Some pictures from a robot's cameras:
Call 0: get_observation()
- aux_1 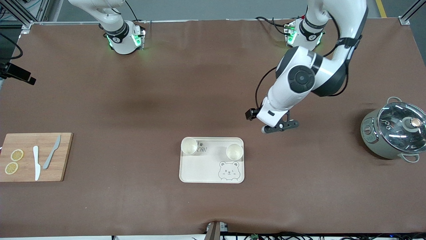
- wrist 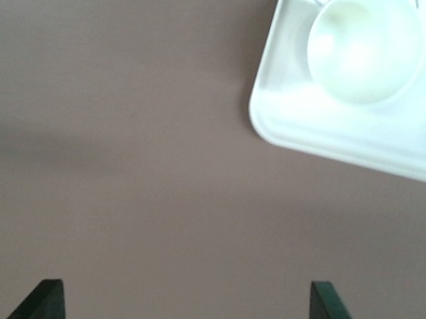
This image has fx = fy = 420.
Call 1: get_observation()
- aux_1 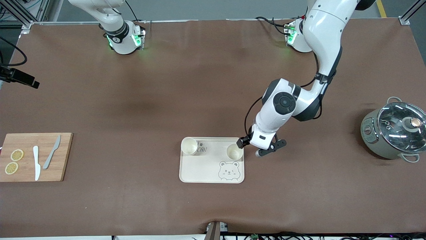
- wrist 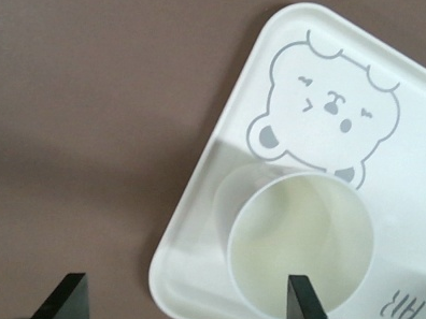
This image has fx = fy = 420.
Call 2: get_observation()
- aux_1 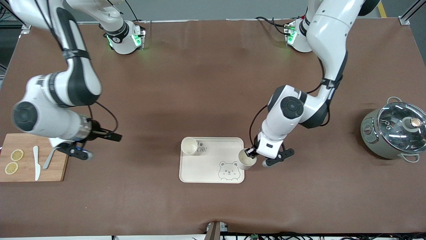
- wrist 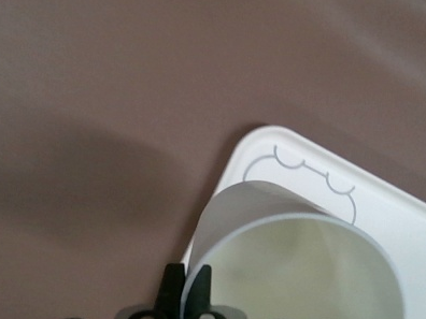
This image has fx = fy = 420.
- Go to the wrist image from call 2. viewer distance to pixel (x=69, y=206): 29.0 cm.
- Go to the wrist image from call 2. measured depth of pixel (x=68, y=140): 28.7 cm.
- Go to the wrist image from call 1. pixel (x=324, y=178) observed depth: 21.9 cm.
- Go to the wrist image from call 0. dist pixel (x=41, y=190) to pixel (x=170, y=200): 11.1 cm.
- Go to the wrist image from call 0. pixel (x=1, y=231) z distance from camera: 36.5 cm.
